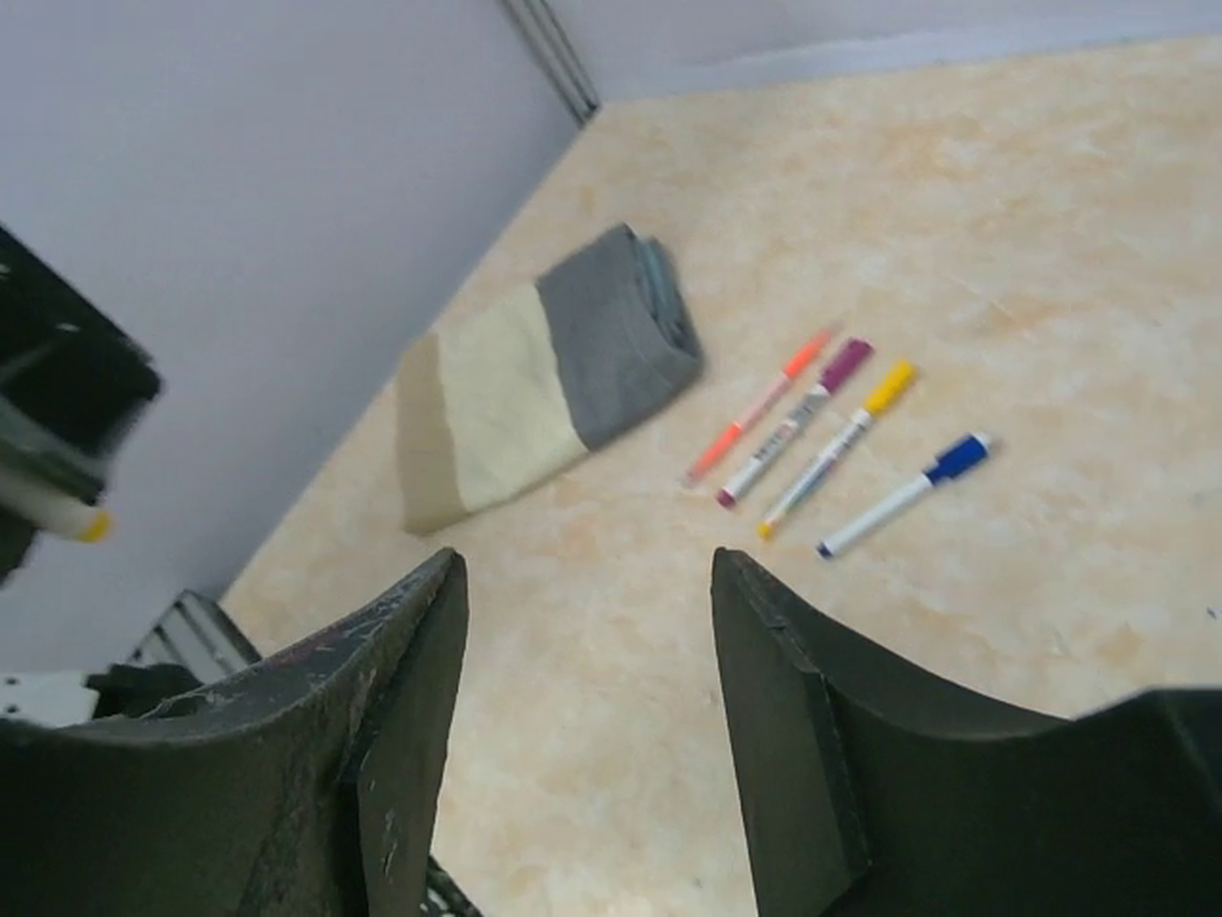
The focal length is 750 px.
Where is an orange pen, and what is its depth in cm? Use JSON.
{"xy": [799, 362], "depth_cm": 50.5}
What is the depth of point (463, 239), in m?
0.89
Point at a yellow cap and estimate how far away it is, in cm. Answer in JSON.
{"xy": [902, 373], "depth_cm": 45.2}
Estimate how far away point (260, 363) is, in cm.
76.6
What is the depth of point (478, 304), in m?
0.78
